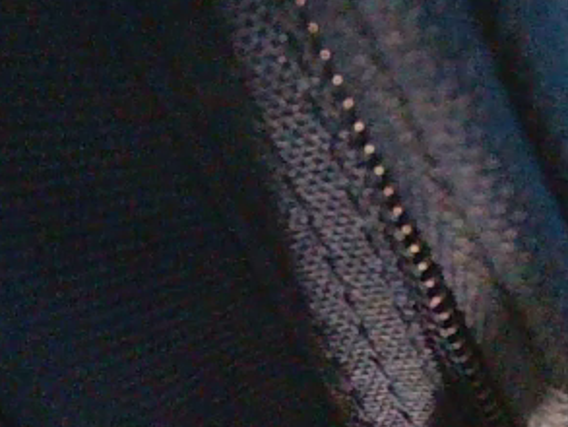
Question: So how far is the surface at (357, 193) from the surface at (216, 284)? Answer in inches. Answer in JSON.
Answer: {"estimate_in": 0.6}

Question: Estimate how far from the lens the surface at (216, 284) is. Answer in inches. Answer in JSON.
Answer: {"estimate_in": 2.5}

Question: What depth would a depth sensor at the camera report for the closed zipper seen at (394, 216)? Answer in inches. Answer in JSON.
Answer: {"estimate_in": 2.6}

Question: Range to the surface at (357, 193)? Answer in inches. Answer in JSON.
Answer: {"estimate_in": 2.5}

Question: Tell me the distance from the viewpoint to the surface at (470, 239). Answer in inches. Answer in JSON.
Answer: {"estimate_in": 2.6}

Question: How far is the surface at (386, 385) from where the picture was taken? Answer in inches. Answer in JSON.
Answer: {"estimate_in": 2.9}

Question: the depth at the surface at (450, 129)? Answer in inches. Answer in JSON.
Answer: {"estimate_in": 2.4}

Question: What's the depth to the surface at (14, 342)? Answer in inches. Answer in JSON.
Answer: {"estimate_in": 2.1}

